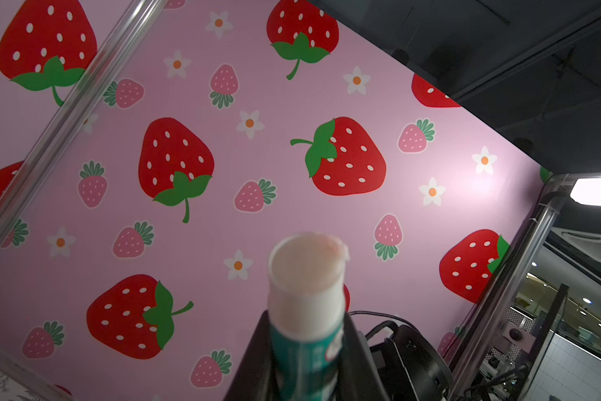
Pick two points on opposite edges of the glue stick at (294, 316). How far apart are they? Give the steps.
Real span ≈ 1.9 cm
Edges: (269, 316), (342, 317)
Span in pixels = √((342 − 269)² + (317 − 316)²) = 73 px
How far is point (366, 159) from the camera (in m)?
0.63
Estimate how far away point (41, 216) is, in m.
0.59
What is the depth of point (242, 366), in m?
0.07
